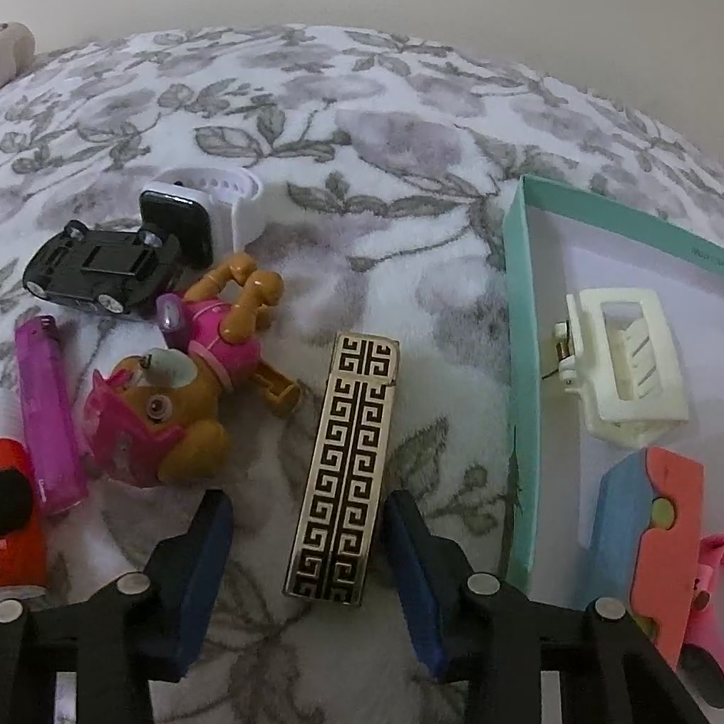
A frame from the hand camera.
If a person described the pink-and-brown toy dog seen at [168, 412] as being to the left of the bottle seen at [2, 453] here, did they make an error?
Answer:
yes
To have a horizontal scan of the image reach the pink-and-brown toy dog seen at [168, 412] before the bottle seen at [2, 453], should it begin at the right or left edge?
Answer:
right
